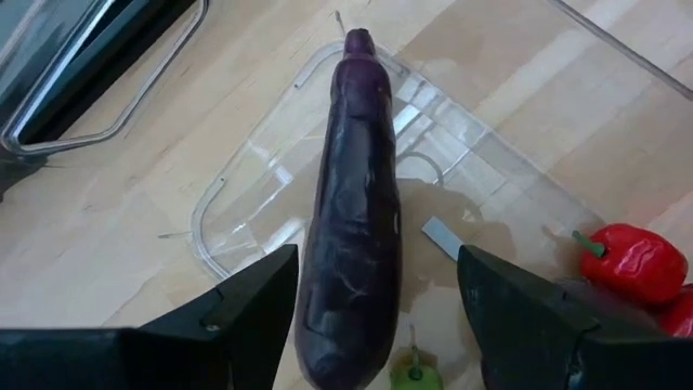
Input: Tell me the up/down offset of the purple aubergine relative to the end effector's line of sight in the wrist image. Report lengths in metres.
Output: up by 0.008 meters
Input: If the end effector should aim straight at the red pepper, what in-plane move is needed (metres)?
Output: right by 0.103 meters, down by 0.016 meters
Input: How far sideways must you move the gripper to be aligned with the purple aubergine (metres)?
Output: left by 0.009 meters
